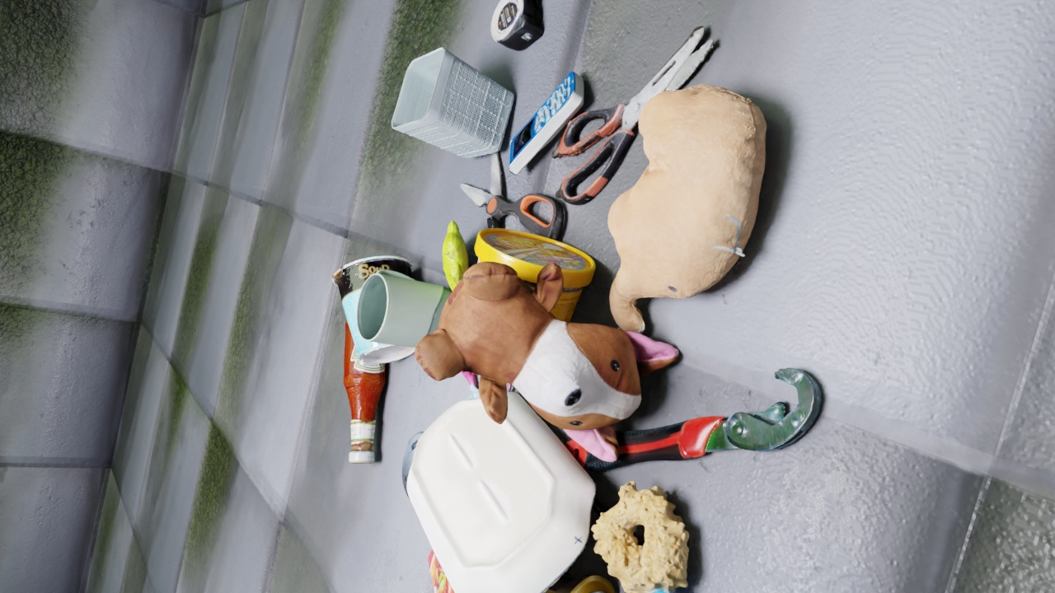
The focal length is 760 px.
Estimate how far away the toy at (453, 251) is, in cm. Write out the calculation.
Opposite edges: (450, 221), (455, 287)
Physical span across the line of sight ≈ 7.9 cm
Span in the image = √((455 - 450)² + (287 - 221)²) = 66 px
Depth = focal length × physical span / span in the image = 760 × 7.9 / 66 = 91.0 cm
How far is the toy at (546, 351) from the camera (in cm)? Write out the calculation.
Opposite edges: (451, 290), (632, 414)
Physical span across the line of sight ≈ 18.6 cm
Span in the image = √((632 - 451)² + (414 - 290)²) = 219 px
Depth = focal length × physical span / span in the image = 760 × 18.6 / 219 = 64.5 cm
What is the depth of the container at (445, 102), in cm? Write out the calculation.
Opposite edges: (402, 81), (507, 124)
Physical span across the line of sight ≈ 13.5 cm
Span in the image = √((507 - 402)² + (124 - 81)²) = 113 px
Depth = focal length × physical span / span in the image = 760 × 13.5 / 113 = 90.8 cm
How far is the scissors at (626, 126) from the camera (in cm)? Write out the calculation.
Opposite edges: (701, 26), (563, 201)
Physical span across the line of sight ≈ 21.8 cm
Span in the image = √((701 - 563)² + (201 - 26)²) = 223 px
Depth = focal length × physical span / span in the image = 760 × 21.8 / 223 = 74.3 cm
